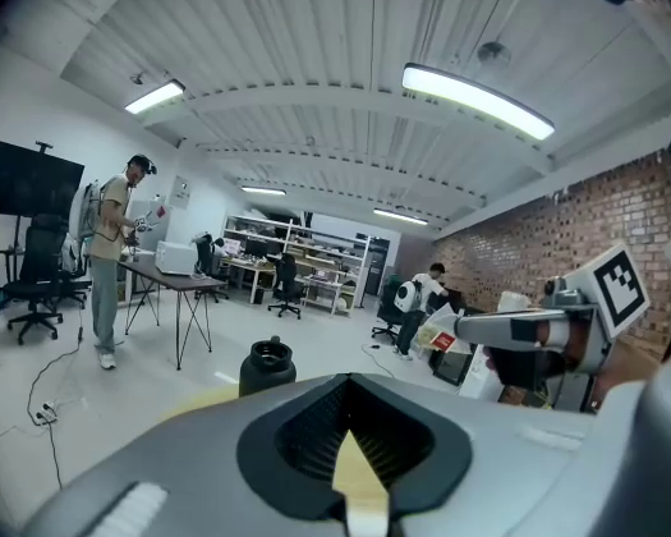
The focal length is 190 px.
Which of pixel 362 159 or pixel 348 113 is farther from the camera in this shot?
pixel 362 159

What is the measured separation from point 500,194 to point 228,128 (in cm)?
442.3

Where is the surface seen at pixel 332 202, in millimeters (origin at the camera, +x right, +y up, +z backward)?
(-77, 1657, -4767)

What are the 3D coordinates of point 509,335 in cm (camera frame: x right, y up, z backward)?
(14.3, -5.3, -11.7)

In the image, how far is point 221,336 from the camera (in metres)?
2.128

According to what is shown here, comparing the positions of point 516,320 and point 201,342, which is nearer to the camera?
point 516,320

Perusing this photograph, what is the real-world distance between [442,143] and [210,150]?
435.8 centimetres

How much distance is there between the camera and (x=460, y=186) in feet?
8.845

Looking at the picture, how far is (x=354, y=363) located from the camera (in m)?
2.276

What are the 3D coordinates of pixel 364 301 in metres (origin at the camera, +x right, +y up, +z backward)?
(0.785, -0.876, -5.076)

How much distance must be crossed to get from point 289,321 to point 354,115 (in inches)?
125.53

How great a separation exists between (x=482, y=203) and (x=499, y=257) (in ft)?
4.097

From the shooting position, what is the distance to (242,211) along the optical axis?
5.288 m

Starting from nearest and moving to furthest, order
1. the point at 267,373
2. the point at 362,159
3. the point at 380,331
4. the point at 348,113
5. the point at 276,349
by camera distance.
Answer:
the point at 267,373 → the point at 276,349 → the point at 348,113 → the point at 362,159 → the point at 380,331

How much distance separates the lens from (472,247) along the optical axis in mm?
2811

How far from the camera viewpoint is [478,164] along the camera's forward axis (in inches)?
79.98

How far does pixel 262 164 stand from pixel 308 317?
3.385 m

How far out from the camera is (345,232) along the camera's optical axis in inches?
197.77

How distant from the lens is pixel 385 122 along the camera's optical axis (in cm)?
196.5

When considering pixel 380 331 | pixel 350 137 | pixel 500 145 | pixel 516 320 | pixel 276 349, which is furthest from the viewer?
pixel 380 331

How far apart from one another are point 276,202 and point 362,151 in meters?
3.008

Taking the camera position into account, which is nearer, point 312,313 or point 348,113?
point 348,113

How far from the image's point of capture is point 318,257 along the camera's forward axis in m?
4.738
